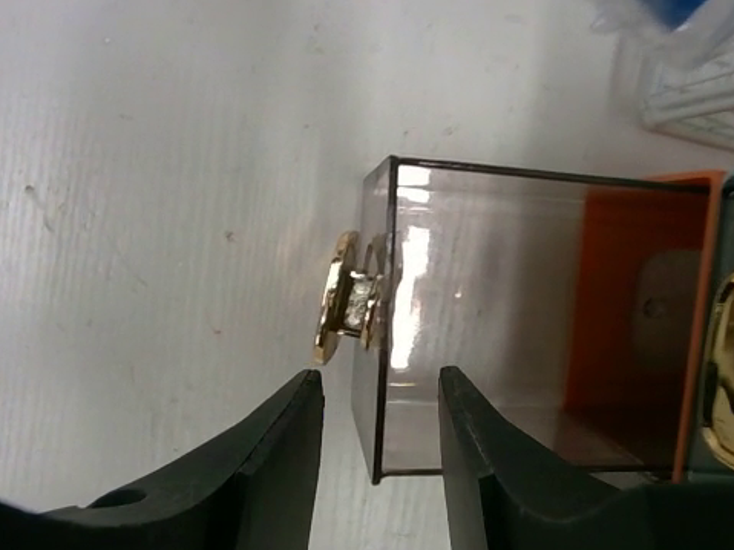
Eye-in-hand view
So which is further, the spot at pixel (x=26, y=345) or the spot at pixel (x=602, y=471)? The spot at pixel (x=26, y=345)
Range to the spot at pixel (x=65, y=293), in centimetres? Around 20.3 centimeters
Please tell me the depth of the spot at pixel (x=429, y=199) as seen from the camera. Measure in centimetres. Around 21.3 centimeters
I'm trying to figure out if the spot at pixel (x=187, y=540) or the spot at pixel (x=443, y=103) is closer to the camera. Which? The spot at pixel (x=187, y=540)
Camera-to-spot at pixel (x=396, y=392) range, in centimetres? Around 21.8 centimeters
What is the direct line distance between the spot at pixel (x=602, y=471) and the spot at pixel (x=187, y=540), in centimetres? Around 14.7 centimeters
